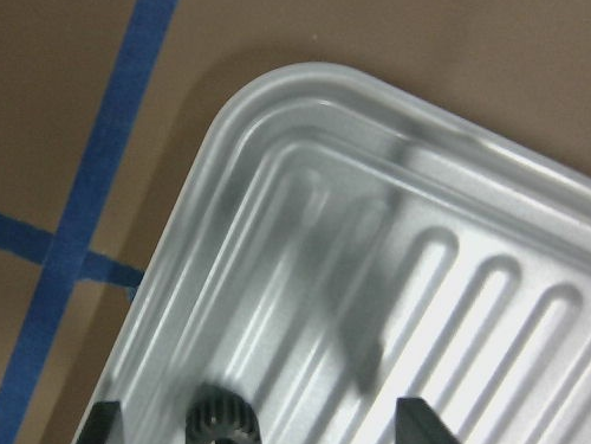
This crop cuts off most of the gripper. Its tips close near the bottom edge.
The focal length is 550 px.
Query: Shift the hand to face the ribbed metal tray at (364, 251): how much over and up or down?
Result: 2.8 cm right, 5.2 cm up.
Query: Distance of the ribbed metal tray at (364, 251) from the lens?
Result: 14.8 cm.
